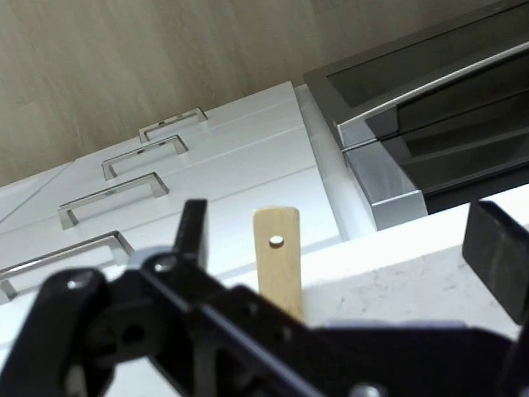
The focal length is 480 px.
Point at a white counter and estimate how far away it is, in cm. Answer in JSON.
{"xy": [399, 293], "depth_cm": 27.5}
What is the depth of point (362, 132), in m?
0.485
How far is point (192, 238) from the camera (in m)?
0.130
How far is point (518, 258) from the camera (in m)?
0.129
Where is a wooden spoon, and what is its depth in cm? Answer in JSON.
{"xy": [278, 264], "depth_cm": 26.2}
